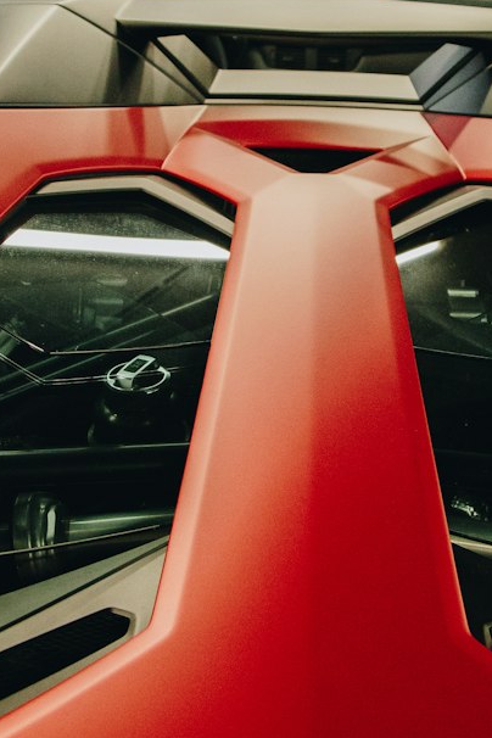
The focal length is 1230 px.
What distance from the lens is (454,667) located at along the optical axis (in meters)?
0.91

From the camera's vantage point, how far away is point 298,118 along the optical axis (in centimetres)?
136

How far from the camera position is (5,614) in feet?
3.88

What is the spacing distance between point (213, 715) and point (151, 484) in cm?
51

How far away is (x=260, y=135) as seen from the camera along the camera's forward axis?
1.34 m

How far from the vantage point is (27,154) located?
1317 millimetres

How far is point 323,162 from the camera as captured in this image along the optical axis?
4.52 feet

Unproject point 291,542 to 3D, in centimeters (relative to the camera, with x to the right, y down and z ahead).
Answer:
(4, 13, 96)

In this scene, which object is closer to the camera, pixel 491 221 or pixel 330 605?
pixel 330 605

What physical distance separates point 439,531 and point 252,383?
0.20 m

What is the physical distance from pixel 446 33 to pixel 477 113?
12 centimetres

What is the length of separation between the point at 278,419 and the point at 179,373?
1.83 ft

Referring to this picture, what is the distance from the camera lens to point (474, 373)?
1607mm

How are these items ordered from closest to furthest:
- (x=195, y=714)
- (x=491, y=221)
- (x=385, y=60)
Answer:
(x=195, y=714), (x=491, y=221), (x=385, y=60)

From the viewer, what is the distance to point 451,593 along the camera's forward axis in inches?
37.6

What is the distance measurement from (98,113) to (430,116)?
0.38 meters

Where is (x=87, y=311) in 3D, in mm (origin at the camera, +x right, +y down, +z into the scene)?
(-219, -82, 1726)

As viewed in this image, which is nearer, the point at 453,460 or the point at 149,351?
the point at 453,460

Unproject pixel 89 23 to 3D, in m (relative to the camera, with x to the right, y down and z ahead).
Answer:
(-0.19, -0.42, 1.46)

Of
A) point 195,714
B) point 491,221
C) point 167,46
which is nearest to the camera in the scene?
point 195,714

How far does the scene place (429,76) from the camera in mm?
1543

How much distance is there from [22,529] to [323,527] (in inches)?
19.8

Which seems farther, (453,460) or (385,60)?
(385,60)
